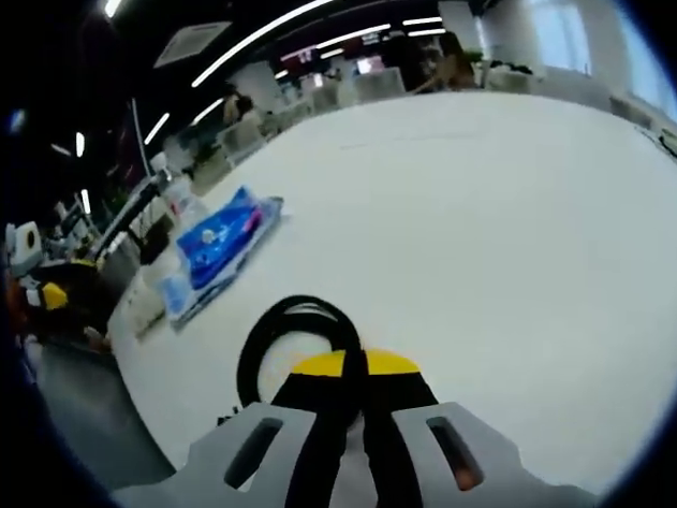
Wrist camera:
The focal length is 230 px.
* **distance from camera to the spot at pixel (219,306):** 21.4 centimeters
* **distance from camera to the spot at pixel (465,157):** 26.5 centimeters
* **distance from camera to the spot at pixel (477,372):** 9.9 centimeters
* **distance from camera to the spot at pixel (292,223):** 27.9 centimeters
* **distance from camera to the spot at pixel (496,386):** 8.8 centimeters
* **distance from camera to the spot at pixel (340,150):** 42.7 centimeters
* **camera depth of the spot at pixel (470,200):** 20.1 centimeters
